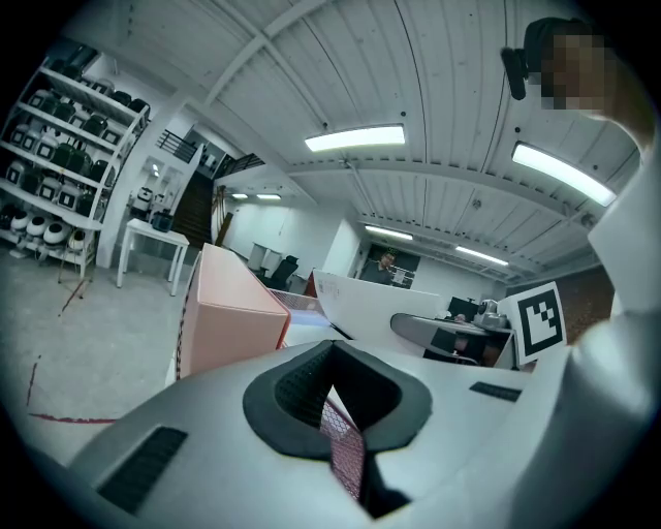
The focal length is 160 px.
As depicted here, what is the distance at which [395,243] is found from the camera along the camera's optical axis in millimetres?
4414

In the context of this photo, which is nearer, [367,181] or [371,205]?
[367,181]

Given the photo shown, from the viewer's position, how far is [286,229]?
165.94 inches

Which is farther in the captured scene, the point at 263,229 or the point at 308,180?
the point at 263,229

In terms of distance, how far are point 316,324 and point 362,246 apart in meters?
4.494

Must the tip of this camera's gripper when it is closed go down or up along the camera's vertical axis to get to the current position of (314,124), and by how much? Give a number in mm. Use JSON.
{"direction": "up", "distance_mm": 1975}

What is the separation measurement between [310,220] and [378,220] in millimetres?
1767

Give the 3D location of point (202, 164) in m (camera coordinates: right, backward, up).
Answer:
(-4.732, -4.169, 3.654)

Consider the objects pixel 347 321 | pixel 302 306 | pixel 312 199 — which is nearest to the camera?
pixel 347 321

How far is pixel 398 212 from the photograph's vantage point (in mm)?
3246

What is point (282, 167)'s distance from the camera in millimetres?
2826

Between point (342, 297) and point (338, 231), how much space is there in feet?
11.275

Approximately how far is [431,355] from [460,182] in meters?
2.268

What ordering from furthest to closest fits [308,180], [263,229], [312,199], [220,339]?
[263,229] > [312,199] > [308,180] > [220,339]

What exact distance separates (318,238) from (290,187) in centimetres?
168.4

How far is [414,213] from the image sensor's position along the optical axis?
2.993 metres

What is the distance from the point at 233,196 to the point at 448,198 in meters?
6.327

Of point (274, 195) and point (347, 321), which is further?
point (274, 195)

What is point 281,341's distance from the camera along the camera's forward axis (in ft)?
0.341

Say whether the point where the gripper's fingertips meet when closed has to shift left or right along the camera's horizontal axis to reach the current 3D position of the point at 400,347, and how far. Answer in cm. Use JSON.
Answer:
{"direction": "right", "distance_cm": 7.8}

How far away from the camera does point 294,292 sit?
10.721ft

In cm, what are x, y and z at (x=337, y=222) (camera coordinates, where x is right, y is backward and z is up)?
(12.9, -360.3, 97.8)

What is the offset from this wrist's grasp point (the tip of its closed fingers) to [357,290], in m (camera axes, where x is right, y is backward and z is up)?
(0.028, -0.102, 0.016)

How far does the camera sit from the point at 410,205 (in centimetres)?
278.3

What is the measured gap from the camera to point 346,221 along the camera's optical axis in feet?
12.222

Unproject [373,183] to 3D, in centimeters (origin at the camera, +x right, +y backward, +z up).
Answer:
(76.9, -264.3, 149.3)

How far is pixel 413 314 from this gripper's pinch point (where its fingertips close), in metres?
0.108
